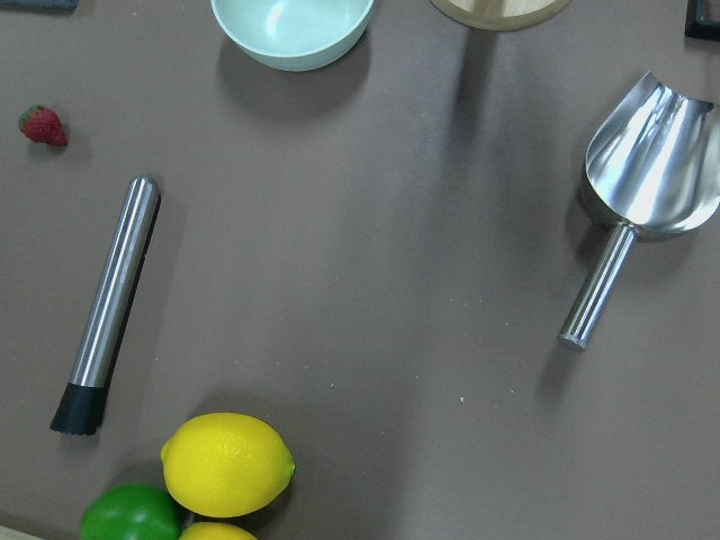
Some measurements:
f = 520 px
At what distance from the camera does pixel 613,388 appear? 376 millimeters.
What distance separates pixel 377,232 from the camera? 416 millimeters.
Depth estimate for pixel 671,62, please. 423 millimeters.
Distance of pixel 387,145 from the lens? 431 millimeters.
does the camera sit more than 200 millimeters from pixel 440,174
(yes/no) Yes.
I'm checking: pixel 599,190 further than 500 millimeters from the camera? (yes/no) No.
